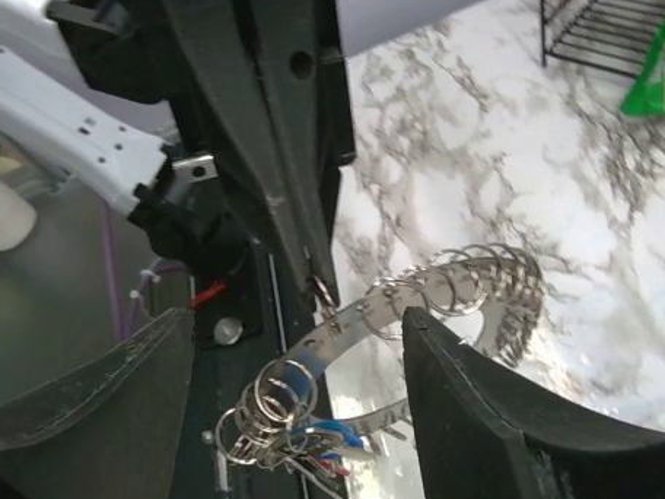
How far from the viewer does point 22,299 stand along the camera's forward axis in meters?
0.695

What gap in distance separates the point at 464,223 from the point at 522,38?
257mm

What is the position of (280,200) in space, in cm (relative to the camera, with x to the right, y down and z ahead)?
(-1.7, -1.6, 19.0)

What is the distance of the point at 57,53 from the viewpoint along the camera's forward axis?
1.070 feet

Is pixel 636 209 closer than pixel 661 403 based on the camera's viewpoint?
No

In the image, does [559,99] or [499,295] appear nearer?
[499,295]

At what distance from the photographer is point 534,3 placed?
0.671m

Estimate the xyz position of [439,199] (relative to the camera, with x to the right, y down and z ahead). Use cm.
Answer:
(10.5, -4.9, 56.4)

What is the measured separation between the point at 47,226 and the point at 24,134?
0.335m

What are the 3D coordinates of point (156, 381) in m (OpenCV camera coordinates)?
(-0.035, 0.026, 0.113)

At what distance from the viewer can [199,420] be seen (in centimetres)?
51.4

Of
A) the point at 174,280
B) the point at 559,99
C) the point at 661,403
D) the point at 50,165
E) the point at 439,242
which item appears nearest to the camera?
the point at 661,403

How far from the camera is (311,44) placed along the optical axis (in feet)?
0.628

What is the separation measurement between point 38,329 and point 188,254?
0.824 ft

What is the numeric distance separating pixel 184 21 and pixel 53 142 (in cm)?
32.8

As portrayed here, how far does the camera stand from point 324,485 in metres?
0.430

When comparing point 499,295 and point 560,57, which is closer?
point 499,295

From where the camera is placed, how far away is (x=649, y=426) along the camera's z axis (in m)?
0.395

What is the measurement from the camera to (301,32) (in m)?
0.189

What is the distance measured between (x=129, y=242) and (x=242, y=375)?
0.846ft

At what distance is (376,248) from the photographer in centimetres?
55.7

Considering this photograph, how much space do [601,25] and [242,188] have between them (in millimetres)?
551

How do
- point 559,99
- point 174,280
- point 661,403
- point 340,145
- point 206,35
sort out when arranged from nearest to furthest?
point 206,35, point 340,145, point 661,403, point 559,99, point 174,280
